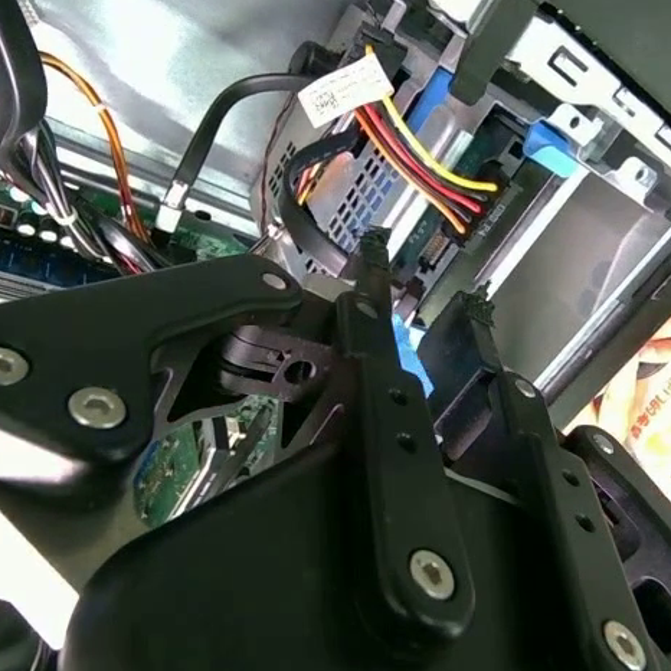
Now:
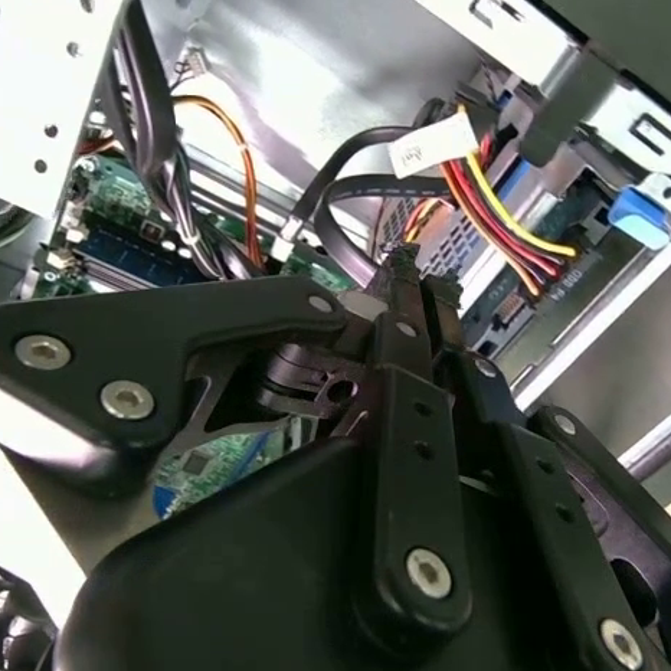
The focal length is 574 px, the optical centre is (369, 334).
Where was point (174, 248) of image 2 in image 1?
[34, 232]
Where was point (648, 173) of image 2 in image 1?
[560, 104]
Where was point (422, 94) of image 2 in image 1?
[291, 37]
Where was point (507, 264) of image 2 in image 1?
[431, 206]
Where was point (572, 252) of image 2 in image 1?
[494, 188]
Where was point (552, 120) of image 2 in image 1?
[479, 57]
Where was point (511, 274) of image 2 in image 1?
[433, 215]
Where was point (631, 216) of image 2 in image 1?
[546, 147]
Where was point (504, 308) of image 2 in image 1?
[429, 250]
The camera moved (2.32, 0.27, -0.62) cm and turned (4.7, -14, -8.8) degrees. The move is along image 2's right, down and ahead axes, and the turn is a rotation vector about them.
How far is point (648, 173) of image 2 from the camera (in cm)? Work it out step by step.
Match in image 1: (560, 104)
Lens distortion: small
With the camera's turn undone = (560, 104) rotated by (-4.7, 14, 8.8) degrees = (759, 177)
Shift in x = 759 - 648 = 111 px
Pixels from centre = 759 - 369 = 390 px
Depth = (focal length * move right - pixels from centre * move ahead) / shift = (574 * 2.32 - 390 * (-0.62)) / 111 = (1331.68 - (-241.8)) / 111 = 1573.48 / 111 = 14.2 cm
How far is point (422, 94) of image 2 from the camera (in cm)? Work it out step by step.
Match in image 1: (291, 37)
Lens distortion: small
With the camera's turn undone = (291, 37) rotated by (-4.7, 14, 8.8) degrees = (473, 95)
Shift in x = 473 - 422 = 51 px
Pixels from centre = 473 - 369 = 104 px
Depth = (focal length * move right - pixels from centre * move ahead) / shift = (574 * 2.32 - 104 * (-0.62)) / 51 = (1331.68 - (-64.48)) / 51 = 1396.16 / 51 = 27.4 cm
